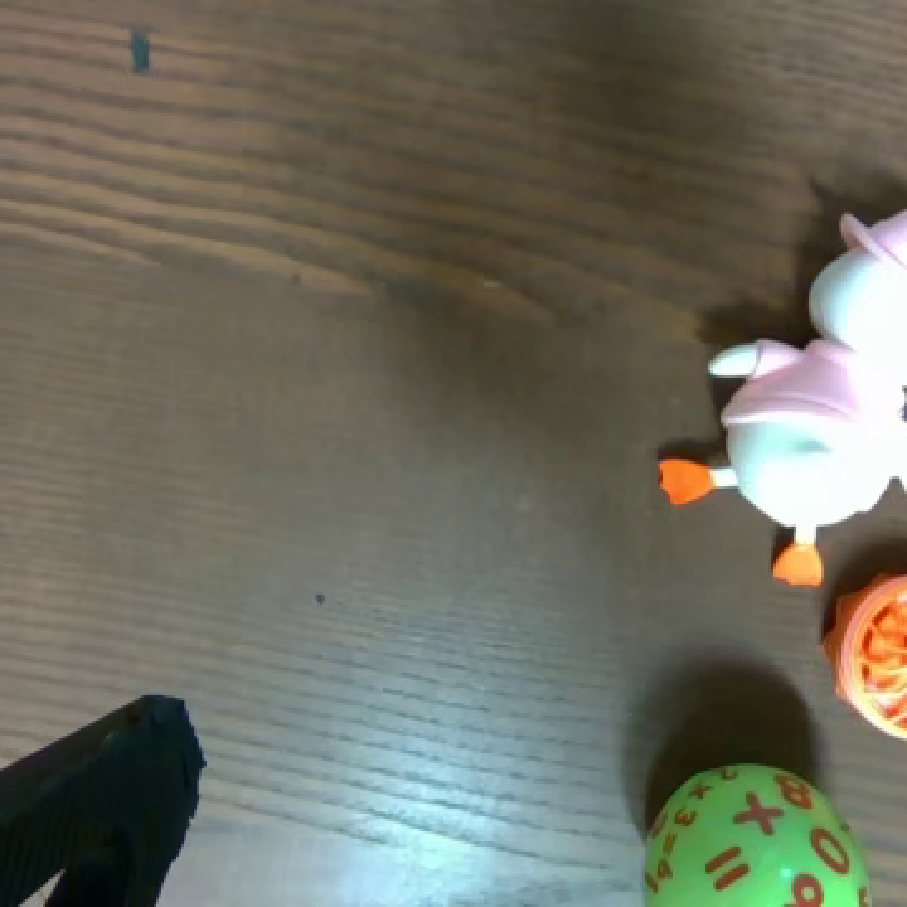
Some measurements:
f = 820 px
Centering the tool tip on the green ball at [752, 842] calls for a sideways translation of 5.0cm right.
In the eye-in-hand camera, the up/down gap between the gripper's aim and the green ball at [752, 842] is 11.8cm down.
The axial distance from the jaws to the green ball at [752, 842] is 8.1cm.
